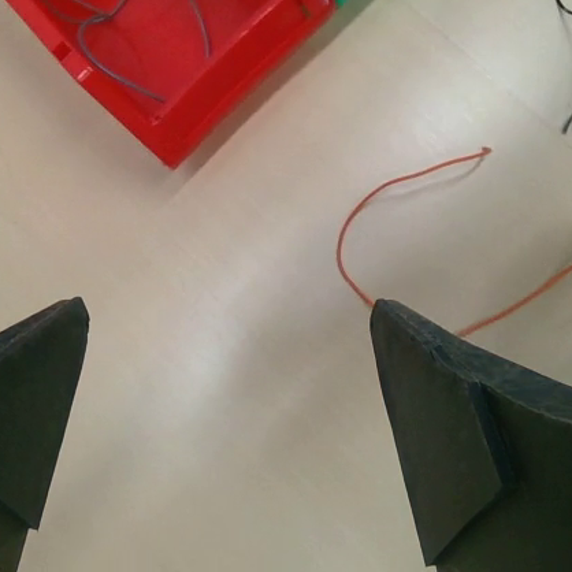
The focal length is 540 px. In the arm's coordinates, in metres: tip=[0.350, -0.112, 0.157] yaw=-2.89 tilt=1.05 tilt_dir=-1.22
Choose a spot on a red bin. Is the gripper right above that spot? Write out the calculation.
Red bin: pixel (245, 86)
Spot straight below the gripper: (285, 321)
Gap right in the picture: about -0.015 m
Gap up in the picture: about 0.118 m
Picture right, in the arm's axes = (cos(yaw), sin(yaw)) = (cos(-2.89), sin(-2.89)) = (-0.969, -0.249)
Picture up, in the arm's axes = (-sin(yaw), cos(yaw)) = (0.249, -0.969)
Move = gap right * picture right + gap up * picture up = -0.015 * (-0.969, -0.249) + 0.118 * (0.249, -0.969) = (0.044, -0.111) m
Goal = tip + move = (0.350, -0.112) + (0.044, -0.111) = (0.394, -0.223) m
Distance to move = sqrt(0.044^2 + (-0.111)^2) = 0.119 m
Lined up (within 0.02 m)? 0.119 >= 0.02, so no
